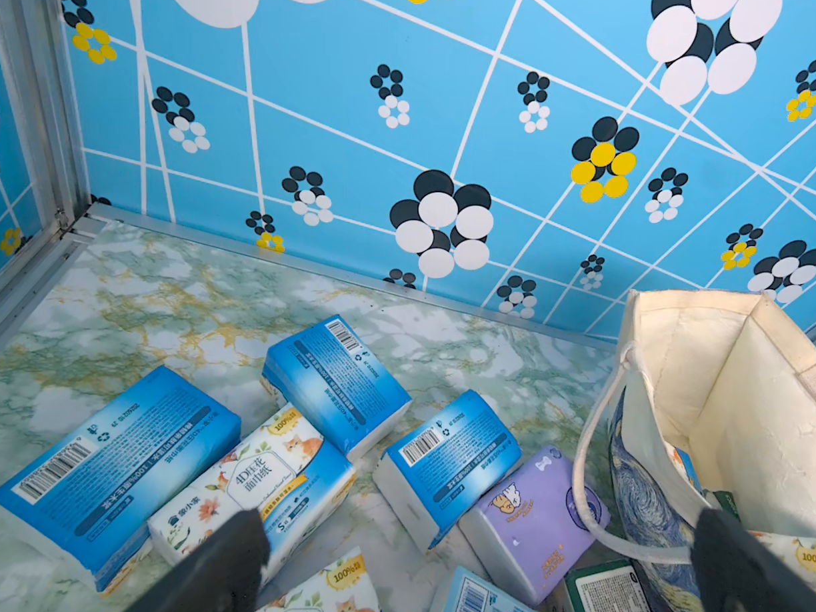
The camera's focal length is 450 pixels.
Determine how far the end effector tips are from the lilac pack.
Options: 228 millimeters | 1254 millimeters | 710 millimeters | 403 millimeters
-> 403 millimeters
